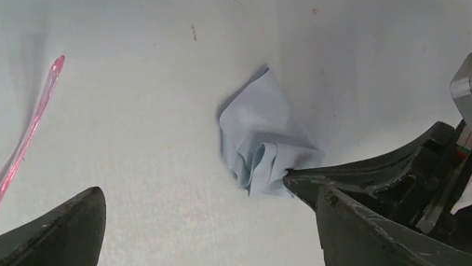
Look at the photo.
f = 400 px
Prompt: What's the horizontal offset of the small light blue cloth at <268, 147> from the tool tip in this view?
a: right by 4 cm
b: left by 4 cm
Response: a

Prompt: please estimate depth for the small light blue cloth at <268, 147>
a: 6 cm
b: 10 cm
c: 30 cm
d: 17 cm
Response: c

